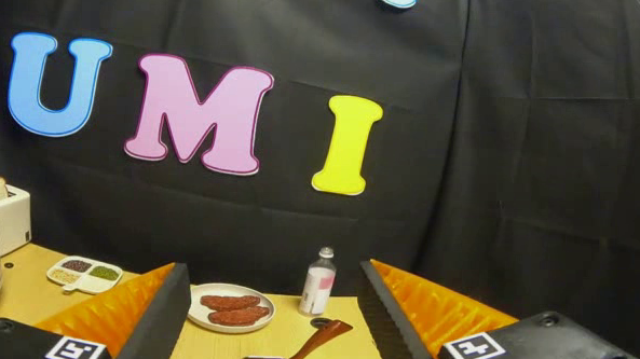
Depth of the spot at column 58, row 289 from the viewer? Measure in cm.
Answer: Maybe 54.8 cm.
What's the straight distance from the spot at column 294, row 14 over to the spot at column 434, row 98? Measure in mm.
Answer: About 548 mm.
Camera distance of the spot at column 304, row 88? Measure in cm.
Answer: That's 92.3 cm.
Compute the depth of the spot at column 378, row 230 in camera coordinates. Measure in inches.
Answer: It's about 41.5 in away.
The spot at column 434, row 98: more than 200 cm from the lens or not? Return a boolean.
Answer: False
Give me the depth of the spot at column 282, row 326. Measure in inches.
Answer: The spot at column 282, row 326 sits about 26.5 in away.
